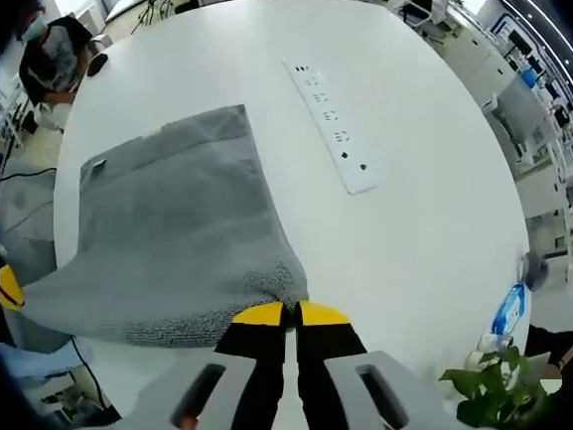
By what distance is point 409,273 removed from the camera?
26.7cm

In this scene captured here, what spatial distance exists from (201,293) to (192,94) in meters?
0.32

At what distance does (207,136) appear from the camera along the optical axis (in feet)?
0.87

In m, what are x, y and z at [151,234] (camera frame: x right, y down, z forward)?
(-0.179, 0.028, 0.236)

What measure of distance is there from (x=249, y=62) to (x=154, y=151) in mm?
249

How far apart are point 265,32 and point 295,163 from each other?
0.37m

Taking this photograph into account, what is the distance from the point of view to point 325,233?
27.0 cm

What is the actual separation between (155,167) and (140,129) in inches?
4.30

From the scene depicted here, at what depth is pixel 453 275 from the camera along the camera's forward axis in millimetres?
272

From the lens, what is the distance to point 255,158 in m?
0.27

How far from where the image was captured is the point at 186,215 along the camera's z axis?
0.24 meters

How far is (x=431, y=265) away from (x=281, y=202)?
26.0 centimetres

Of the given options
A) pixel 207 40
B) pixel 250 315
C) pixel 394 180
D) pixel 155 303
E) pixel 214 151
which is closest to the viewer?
pixel 250 315

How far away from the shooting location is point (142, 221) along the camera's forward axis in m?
0.24

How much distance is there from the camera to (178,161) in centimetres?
25.4

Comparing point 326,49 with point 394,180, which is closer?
point 394,180

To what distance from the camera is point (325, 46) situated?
35.6cm

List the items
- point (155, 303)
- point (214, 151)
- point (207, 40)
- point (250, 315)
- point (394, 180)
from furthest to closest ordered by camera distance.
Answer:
point (207, 40) > point (394, 180) > point (214, 151) > point (155, 303) > point (250, 315)

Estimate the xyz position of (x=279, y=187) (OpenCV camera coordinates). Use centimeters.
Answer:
(-0.9, -3.7, 27.7)

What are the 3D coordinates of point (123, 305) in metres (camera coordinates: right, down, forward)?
(-0.215, 0.122, 0.195)

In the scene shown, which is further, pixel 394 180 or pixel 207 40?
pixel 207 40

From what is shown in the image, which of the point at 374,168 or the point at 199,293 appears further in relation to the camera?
the point at 374,168

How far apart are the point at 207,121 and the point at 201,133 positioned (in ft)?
0.08
